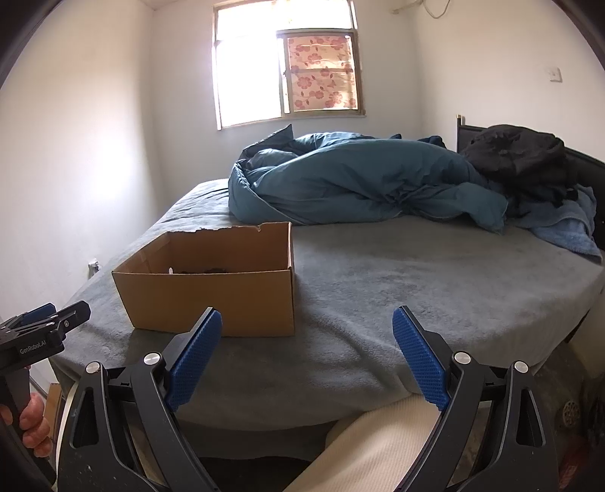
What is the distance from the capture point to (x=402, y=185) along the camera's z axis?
780 mm

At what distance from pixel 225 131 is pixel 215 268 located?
6.183ft

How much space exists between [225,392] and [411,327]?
0.830 feet

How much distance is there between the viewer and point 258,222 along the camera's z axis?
0.810m

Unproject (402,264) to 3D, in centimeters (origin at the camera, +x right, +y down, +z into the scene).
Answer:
(21.6, 3.5, 50.0)

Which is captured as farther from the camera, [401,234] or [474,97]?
[474,97]

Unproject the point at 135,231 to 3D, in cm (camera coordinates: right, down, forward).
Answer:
(-144.1, -14.8, 154.0)

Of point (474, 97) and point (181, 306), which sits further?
point (474, 97)

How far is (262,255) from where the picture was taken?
498 millimetres

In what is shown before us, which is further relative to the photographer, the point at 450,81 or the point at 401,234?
the point at 450,81

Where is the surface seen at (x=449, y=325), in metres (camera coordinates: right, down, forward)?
(0.220, 0.118, 0.299)

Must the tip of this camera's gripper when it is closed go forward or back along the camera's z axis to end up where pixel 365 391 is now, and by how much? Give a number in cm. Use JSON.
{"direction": "forward", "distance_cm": 10.0}

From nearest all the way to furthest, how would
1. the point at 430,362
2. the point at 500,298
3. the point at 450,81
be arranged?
the point at 430,362, the point at 500,298, the point at 450,81

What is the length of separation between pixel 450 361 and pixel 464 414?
2.8 centimetres

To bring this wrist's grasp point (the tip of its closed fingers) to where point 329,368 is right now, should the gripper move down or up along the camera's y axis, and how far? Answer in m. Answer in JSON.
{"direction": "down", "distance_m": 0.112}

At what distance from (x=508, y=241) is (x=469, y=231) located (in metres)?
0.155

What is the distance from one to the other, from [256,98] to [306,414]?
2314 mm

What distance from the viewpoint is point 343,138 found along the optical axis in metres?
0.851

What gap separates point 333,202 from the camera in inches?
30.10

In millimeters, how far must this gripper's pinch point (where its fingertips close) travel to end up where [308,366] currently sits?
179

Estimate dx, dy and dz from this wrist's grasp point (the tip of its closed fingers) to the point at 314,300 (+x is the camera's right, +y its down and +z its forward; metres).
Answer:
(0.010, 0.055, 0.276)

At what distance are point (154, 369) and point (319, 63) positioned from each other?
96.68 inches

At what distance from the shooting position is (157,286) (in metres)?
0.281

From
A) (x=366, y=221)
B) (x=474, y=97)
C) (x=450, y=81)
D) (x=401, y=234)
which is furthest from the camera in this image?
(x=450, y=81)

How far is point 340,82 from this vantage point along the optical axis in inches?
71.16

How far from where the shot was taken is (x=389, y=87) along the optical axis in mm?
1773

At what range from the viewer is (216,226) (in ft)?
2.715
